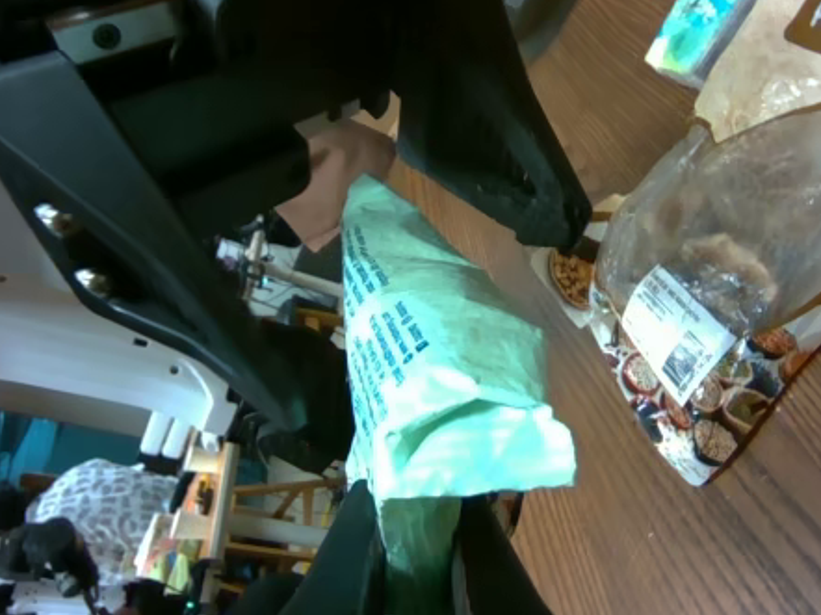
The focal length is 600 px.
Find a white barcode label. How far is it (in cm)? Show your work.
Location: (677, 333)
Edges: (631, 296), (707, 370)
Span in the image = √((707 - 631)² + (370 - 296)²) = 106 px
True span ≈ 4.7 cm
Depth = focal length · true span / span in the image = 600 · 4.7 / 106 = 26.6 cm
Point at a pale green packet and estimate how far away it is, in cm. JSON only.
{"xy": [463, 435], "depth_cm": 6.2}
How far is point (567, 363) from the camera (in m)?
0.366
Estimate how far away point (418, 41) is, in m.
0.157
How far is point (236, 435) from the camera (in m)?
0.405
